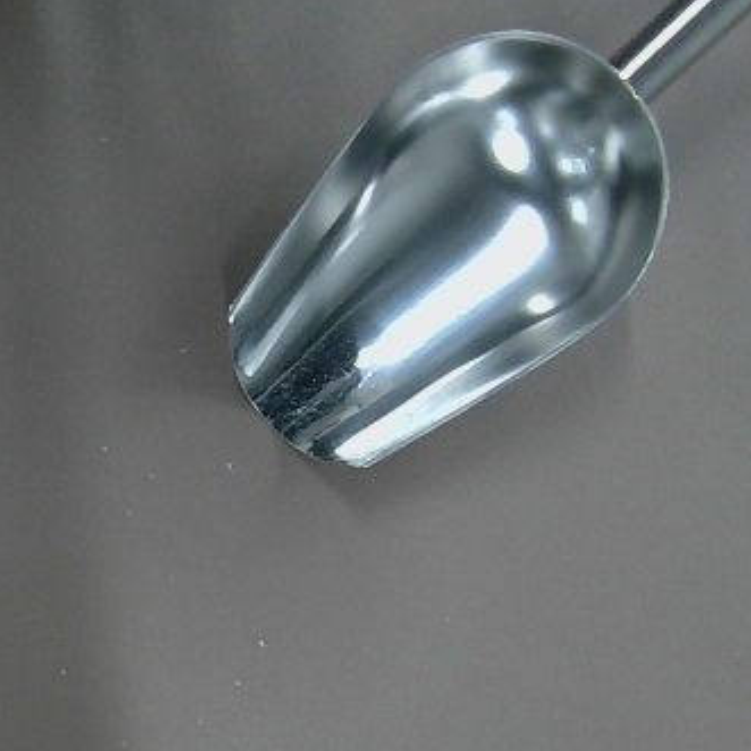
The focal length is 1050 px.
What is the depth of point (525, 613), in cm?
36.7
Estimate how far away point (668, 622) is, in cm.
36.6
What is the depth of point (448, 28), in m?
0.361
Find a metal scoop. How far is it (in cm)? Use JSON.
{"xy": [486, 218], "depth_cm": 33.6}
